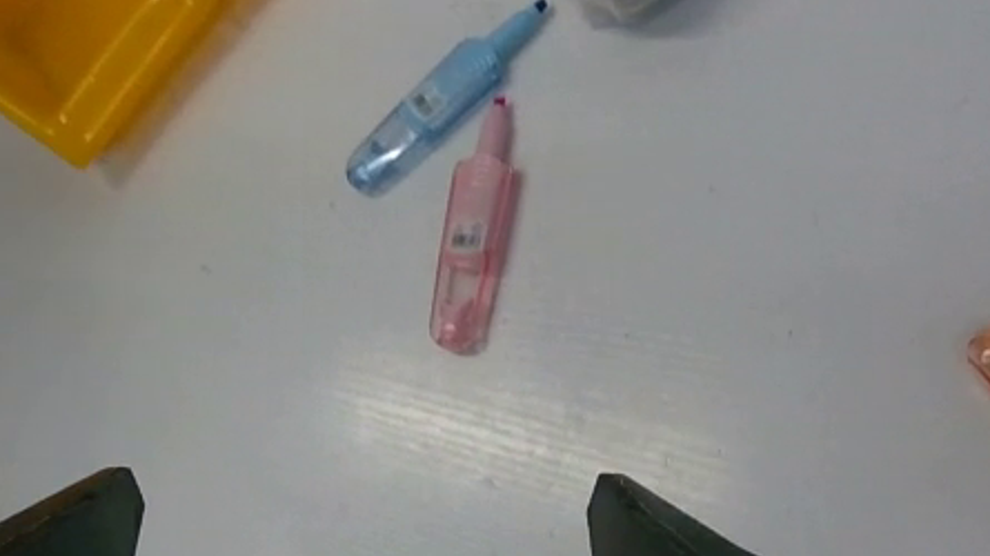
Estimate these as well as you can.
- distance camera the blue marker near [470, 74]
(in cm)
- 38.4 centimetres.
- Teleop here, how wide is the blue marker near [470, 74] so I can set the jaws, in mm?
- 24 millimetres.
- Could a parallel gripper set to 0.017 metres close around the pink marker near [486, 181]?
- No.
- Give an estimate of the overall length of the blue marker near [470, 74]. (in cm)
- 11.6 centimetres.
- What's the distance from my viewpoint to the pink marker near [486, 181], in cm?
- 36.9 centimetres.
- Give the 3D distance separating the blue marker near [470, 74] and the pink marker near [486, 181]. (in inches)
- 2.1 inches.
